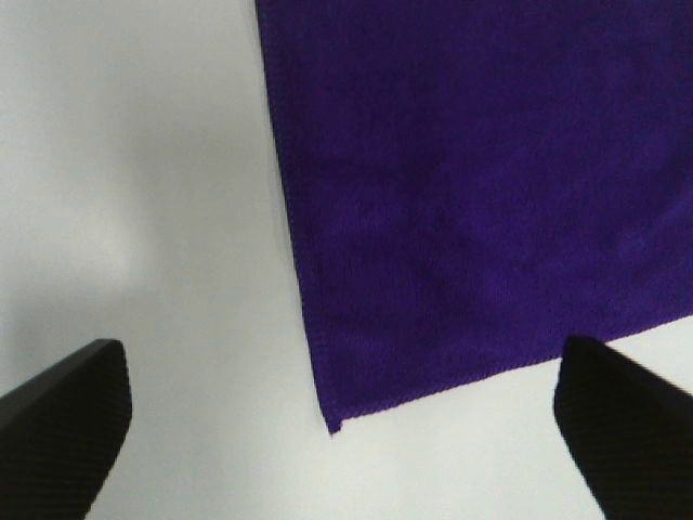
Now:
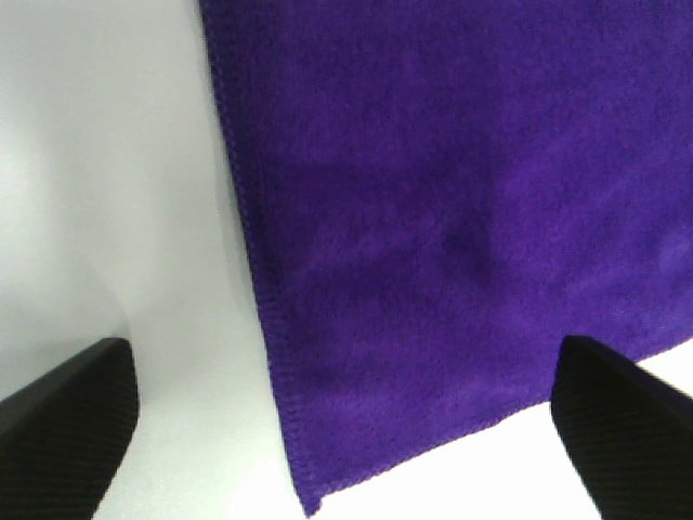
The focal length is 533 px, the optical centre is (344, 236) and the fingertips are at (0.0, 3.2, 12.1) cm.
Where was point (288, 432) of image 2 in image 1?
[316, 362]
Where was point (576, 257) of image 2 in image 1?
[544, 243]
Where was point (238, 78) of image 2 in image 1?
[285, 96]
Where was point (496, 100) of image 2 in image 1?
[469, 117]
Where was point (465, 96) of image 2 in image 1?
[445, 114]
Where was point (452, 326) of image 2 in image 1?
[442, 290]
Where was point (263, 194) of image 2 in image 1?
[299, 176]
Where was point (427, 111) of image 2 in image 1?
[416, 123]
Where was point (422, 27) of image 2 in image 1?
[412, 66]
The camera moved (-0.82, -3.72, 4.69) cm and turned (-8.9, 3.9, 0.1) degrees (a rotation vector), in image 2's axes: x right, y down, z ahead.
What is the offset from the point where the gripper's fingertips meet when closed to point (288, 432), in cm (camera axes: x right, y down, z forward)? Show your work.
Match in image 1: (316, 362)
Lens distortion: small
With the camera's turn undone = (316, 362) rotated by (8.9, -3.9, -0.1) degrees = (281, 278)
Parallax in y = 278 - 432 = -154 px
Pixels from centre = 278 - 236 = 42 px
Depth = (focal length * move down - pixels from centre * move ahead) / parallax = (533 * (-3.72) - 42 * 4.69) / (-154) = (-1982.76 - 196.98) / (-154) = -2179.74 / (-154) = 14.2 cm
Right of the camera = (x - centre x) * depth / focal length = (288 - 344) * 14.2 / 533 = -1.5 cm
Down from the camera = (y - centre y) * depth / focal length = (432 - 236) * 14.2 / 533 = 5.2 cm
From the fingertips = (right, down, depth) - fingertips = (-1.5, 5.2, 14.2) - (0.0, 3.2, 12.1) = (-1.5, 2.0, 2.1) cm
Between the fingers? no
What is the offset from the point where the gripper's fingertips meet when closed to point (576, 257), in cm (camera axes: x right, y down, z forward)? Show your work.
Match in image 1: (544, 243)
Lens distortion: small
With the camera's turn undone = (544, 243) rotated by (8.9, -3.9, -0.1) degrees = (505, 160)
Parallax in y = 160 - 257 = -97 px
Pixels from centre = 160 - 236 = -76 px
Depth = (focal length * move down - pixels from centre * move ahead) / parallax = (533 * (-3.72) - (-76) * 4.69) / (-97) = (-1982.76 - (-356.44)) / (-97) = -1626.32 / (-97) = 16.8 cm
Right of the camera = (x - centre x) * depth / focal length = (576 - 344) * 16.8 / 533 = 7.3 cm
Down from the camera = (y - centre y) * depth / focal length = (257 - 236) * 16.8 / 533 = 0.7 cm
From the fingertips = (right, down, depth) - fingertips = (7.3, 0.7, 16.8) - (0.0, 3.2, 12.1) = (7.3, -2.5, 4.7) cm
Between the fingers? no
